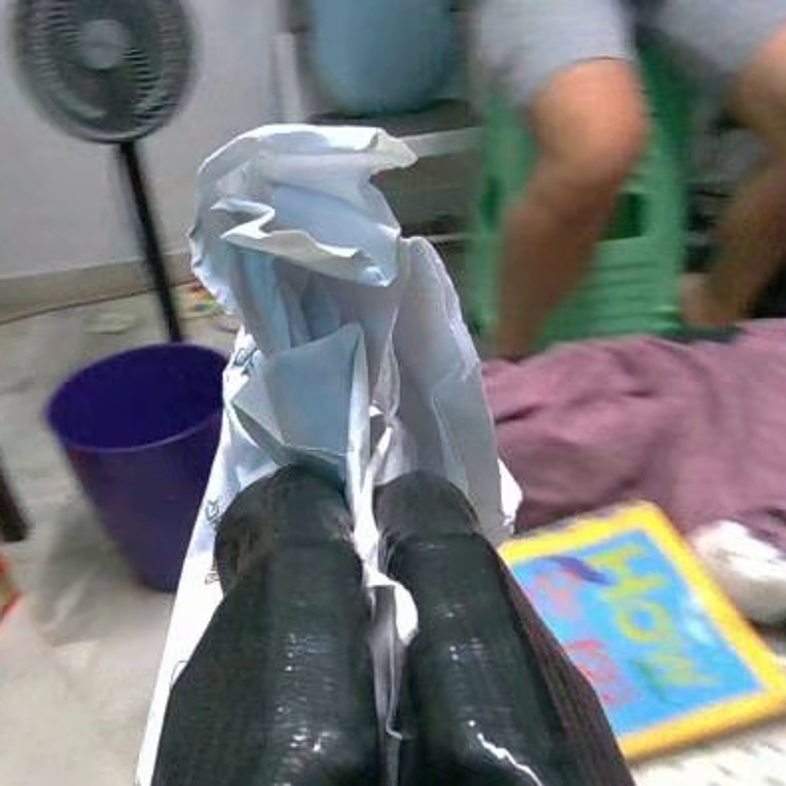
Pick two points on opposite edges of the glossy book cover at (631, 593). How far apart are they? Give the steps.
Actual size ≈ 16.7 cm
Opposite edges: (585, 517), (719, 735)
Size in the image = sqrt((719 - 585)^2 + (735 - 517)^2) = 256 px
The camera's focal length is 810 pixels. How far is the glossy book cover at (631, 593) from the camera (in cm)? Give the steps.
Distance from the camera = focal length * actual size / size in the image = 810 * 16.7 / 256 = 52.8 cm
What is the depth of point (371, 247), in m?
0.093
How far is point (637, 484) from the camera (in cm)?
58.0
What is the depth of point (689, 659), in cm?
48.3
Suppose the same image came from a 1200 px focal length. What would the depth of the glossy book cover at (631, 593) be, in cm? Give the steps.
Distance from the camera = focal length * actual size / size in the image = 1200 * 16.7 / 256 = 78.3 cm
